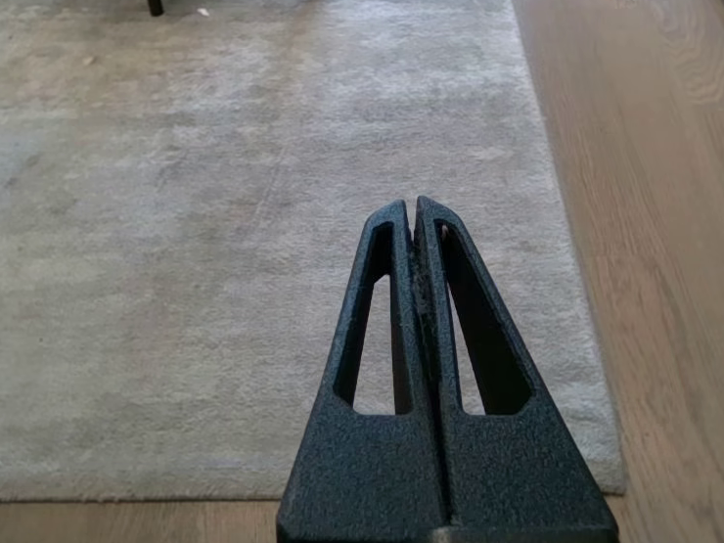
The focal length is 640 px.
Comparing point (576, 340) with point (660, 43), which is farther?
point (660, 43)

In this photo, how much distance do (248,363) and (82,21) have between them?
92.4 centimetres

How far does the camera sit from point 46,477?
2.462 ft

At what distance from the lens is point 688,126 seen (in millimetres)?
1062

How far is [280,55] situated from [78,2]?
51.1cm

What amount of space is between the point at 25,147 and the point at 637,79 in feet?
3.568

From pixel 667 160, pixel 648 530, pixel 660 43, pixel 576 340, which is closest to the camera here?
pixel 648 530

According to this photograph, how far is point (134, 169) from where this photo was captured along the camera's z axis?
1040 mm

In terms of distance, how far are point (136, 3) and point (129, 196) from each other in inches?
22.79

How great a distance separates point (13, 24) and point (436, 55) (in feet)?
2.935

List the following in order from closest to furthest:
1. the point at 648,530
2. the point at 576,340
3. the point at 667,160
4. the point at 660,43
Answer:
1. the point at 648,530
2. the point at 576,340
3. the point at 667,160
4. the point at 660,43

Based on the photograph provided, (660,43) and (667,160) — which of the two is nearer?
(667,160)

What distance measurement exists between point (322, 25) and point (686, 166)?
28.65 inches

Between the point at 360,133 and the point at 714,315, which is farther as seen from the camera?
the point at 360,133

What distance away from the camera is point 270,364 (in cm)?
82.3

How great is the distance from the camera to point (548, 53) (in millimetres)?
1192

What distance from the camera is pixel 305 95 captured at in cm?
113.6

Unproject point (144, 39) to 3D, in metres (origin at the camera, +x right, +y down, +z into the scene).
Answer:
(-0.441, -0.468, 1.260)

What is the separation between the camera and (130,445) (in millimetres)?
768

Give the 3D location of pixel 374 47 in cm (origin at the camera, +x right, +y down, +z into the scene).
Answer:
(2.2, -43.2, 121.2)

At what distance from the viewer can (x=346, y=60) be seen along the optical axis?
3.919 feet

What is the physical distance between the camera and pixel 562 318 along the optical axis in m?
0.844

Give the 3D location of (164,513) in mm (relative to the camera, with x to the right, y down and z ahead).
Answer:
(-226, 276, 728)
